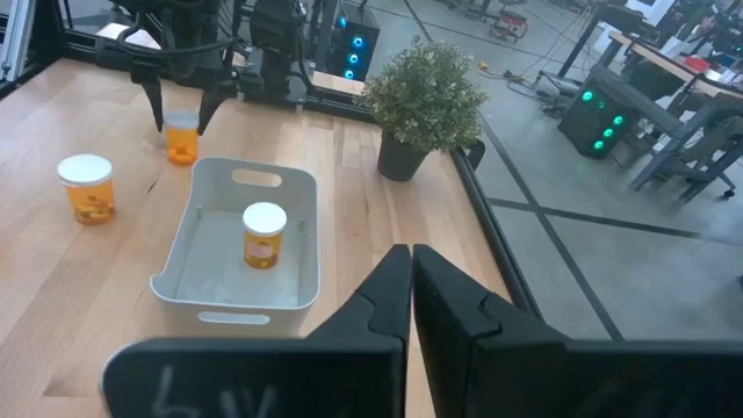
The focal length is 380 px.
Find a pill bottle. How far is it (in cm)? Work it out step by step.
Pixel: (84, 170)
Endpoints: (80, 155), (102, 222)
Size in pixels = √((102 − 80)² + (222 − 155)²) = 71 px
True size ≈ 7.4 cm
Depth = focal length × true size ÷ size in pixels = 380 × 7.4 ÷ 71 = 39.6 cm
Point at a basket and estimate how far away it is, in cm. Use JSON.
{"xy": [246, 314], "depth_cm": 30.4}
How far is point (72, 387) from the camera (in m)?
0.292
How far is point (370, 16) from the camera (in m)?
2.751
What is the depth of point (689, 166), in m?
3.079
